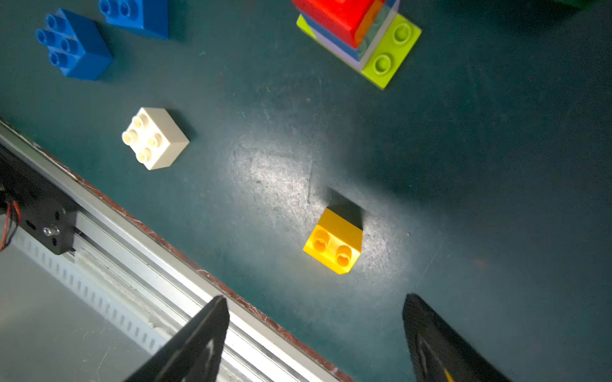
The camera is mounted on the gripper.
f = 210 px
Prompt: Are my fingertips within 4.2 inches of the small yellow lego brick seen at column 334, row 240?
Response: Yes.

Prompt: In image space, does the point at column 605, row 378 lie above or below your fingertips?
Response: Below.

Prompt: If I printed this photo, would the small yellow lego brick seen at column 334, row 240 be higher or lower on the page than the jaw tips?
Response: Higher.

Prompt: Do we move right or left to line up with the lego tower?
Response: Right.

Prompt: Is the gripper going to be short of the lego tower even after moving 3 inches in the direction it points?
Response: No.

